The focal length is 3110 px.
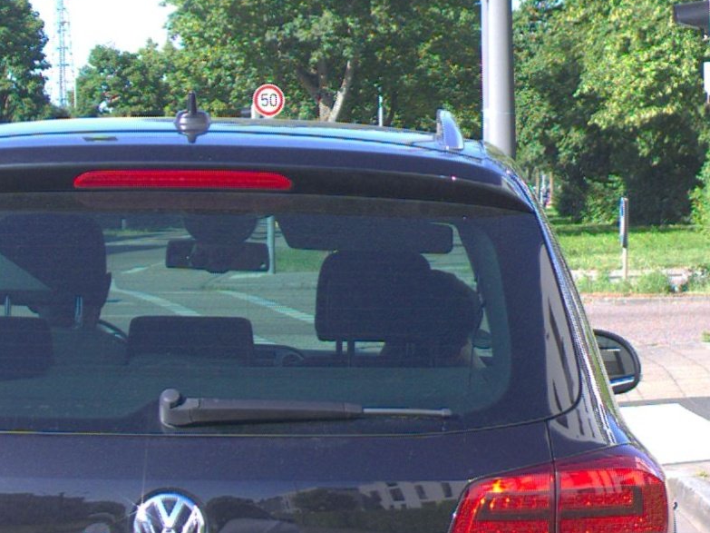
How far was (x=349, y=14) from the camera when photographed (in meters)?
67.8

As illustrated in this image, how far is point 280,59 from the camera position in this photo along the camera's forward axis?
68.9m

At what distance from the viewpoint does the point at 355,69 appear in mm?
69729

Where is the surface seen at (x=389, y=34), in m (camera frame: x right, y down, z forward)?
(0.77, -5.11, 69.04)

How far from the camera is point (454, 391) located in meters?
4.96

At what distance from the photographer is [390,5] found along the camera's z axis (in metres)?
70.2

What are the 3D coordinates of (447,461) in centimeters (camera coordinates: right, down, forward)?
(14, 30, 479)

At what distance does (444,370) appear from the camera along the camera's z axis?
492 cm

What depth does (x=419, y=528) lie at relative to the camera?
474cm

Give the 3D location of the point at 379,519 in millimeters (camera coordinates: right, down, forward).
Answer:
(37, 385, 4762)

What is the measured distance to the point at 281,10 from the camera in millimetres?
70724

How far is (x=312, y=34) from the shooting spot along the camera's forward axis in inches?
2716
